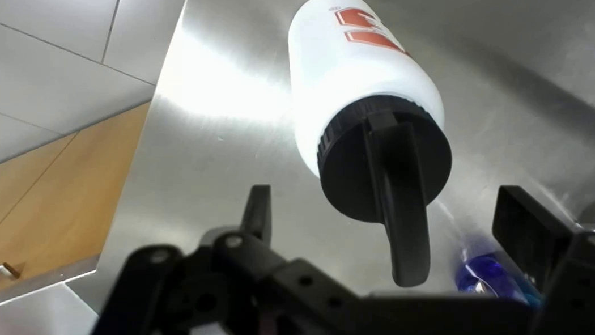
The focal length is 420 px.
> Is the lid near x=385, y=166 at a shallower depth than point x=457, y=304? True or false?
False
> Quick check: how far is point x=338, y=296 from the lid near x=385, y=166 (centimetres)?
9.7 cm
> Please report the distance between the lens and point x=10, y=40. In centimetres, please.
124.6 cm
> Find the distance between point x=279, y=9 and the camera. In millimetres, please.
403 mm
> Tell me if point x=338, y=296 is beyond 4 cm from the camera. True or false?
True
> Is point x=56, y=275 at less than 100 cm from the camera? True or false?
True
